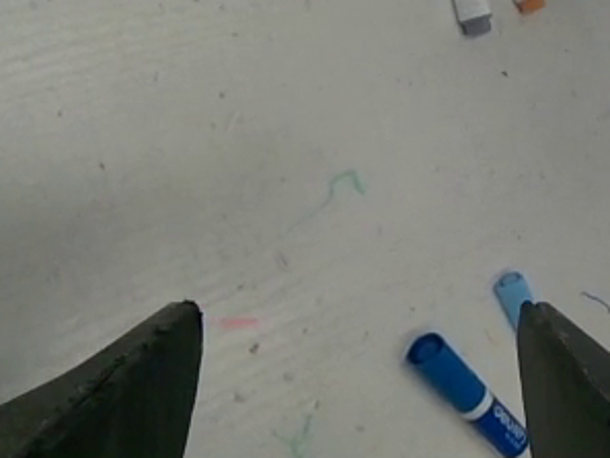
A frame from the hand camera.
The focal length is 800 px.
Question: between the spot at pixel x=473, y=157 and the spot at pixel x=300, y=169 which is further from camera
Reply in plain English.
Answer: The spot at pixel x=473, y=157.

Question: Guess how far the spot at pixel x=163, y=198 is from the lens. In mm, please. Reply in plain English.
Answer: Maybe 243 millimetres.

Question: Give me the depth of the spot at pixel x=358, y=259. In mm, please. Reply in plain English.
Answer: Looks like 283 millimetres.

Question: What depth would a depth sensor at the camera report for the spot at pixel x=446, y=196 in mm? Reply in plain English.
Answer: Close to 308 millimetres.

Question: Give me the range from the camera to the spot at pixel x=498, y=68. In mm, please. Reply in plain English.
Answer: The depth is 326 millimetres.

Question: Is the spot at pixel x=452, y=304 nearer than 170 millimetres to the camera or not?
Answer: No.

